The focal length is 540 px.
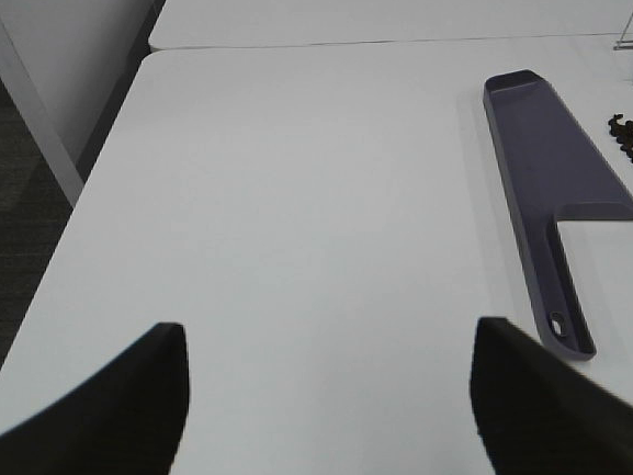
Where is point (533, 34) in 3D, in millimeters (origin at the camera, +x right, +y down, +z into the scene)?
(271, -254, 667)

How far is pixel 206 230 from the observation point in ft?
1.587

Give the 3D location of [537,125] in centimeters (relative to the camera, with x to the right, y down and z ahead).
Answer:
(22.6, -11.5, 55.0)

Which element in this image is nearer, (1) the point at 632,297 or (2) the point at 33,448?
(2) the point at 33,448

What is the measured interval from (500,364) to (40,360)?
1.294 ft

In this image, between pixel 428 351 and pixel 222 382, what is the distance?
5.86 inches

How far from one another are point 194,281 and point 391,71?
347 millimetres

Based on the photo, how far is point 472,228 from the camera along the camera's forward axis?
1.539 ft

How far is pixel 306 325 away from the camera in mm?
415

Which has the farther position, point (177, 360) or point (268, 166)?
point (268, 166)

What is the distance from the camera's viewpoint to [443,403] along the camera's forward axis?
37.0 cm

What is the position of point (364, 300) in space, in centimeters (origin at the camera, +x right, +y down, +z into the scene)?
(3.8, 4.9, 42.7)

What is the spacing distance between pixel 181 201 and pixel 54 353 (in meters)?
0.168

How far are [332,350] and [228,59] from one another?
1.375 ft

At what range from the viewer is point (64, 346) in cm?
41.7

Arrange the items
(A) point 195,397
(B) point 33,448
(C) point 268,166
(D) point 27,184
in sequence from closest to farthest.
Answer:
(B) point 33,448, (A) point 195,397, (C) point 268,166, (D) point 27,184

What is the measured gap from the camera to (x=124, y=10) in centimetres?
76.0

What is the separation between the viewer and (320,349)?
15.78 inches

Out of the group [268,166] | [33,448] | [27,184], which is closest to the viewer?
[33,448]

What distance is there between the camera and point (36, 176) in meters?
1.781

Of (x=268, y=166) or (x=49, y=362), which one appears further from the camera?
(x=268, y=166)

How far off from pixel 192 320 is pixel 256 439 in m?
0.107

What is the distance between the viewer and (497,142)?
0.525 m
